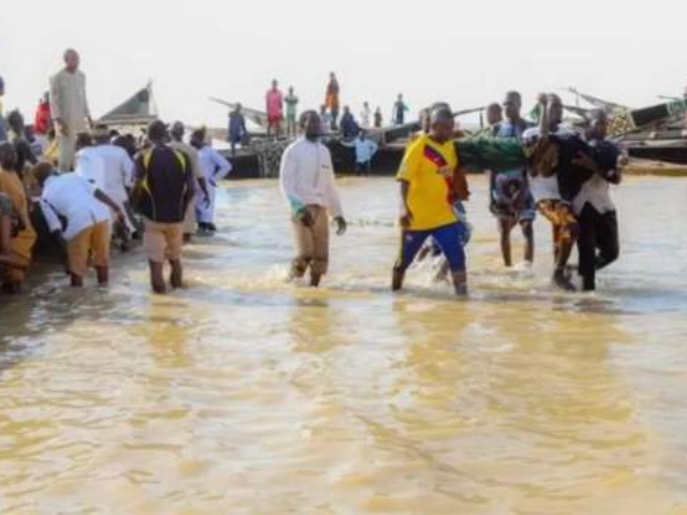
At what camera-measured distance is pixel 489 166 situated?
9289mm

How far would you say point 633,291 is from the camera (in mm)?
9357

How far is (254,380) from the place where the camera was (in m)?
6.02

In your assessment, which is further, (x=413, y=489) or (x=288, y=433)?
(x=288, y=433)

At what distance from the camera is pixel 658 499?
13.2ft

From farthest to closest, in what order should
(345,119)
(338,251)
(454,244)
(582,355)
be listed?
1. (345,119)
2. (338,251)
3. (454,244)
4. (582,355)

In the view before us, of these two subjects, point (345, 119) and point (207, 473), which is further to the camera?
point (345, 119)

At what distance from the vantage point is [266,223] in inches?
698

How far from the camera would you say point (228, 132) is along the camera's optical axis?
121 ft

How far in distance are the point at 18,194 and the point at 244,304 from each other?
95.8 inches

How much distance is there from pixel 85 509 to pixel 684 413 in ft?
8.65

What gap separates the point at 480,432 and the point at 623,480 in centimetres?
80

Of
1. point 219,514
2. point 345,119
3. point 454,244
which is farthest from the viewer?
point 345,119

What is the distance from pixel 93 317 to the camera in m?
8.41

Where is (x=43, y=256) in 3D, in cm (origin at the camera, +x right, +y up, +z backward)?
(-319, 2, -1242)

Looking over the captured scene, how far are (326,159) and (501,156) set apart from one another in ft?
4.91

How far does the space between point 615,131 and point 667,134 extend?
2354 mm

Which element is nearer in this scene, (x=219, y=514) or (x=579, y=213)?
(x=219, y=514)

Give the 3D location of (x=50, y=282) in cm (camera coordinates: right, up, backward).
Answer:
(-269, -23, -1074)

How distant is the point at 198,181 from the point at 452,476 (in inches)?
342

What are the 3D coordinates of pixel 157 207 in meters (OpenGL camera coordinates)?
(-1.52, 0.41, -9.59)

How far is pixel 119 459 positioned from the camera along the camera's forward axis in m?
4.61

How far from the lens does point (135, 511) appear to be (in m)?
4.02
